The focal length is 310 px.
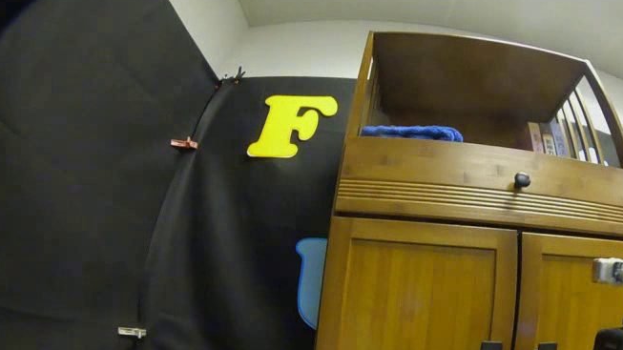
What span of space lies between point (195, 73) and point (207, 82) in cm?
10.0

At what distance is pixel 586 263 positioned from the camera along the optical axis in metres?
0.298

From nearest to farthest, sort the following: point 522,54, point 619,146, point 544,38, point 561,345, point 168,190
point 561,345
point 619,146
point 522,54
point 168,190
point 544,38

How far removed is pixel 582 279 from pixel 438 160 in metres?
0.314

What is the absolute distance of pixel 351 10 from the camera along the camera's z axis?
2258 millimetres

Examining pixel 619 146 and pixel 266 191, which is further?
pixel 266 191

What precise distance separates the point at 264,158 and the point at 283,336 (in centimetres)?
66.7

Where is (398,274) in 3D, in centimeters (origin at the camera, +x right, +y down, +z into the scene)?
(11.7, 15.2, 38.1)

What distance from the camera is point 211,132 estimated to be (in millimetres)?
1184

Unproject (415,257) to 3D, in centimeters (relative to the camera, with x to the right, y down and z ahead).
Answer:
(14.2, 12.6, 38.6)

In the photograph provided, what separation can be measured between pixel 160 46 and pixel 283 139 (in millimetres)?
673

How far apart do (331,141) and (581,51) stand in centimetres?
214.2

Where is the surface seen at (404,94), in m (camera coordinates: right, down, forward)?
(0.284, -0.305, 0.930)

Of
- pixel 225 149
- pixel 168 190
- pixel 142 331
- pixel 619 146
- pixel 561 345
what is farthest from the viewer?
pixel 225 149

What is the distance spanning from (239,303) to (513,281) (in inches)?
29.90

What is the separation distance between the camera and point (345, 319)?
0.365 metres

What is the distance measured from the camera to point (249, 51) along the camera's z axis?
92.51 inches

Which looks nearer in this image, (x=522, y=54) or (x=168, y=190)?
(x=522, y=54)

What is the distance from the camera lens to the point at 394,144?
491 mm

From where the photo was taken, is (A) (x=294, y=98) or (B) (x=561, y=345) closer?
(B) (x=561, y=345)

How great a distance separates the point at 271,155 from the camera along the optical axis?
1.078m

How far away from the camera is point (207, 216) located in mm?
971

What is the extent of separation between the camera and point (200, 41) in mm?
2038
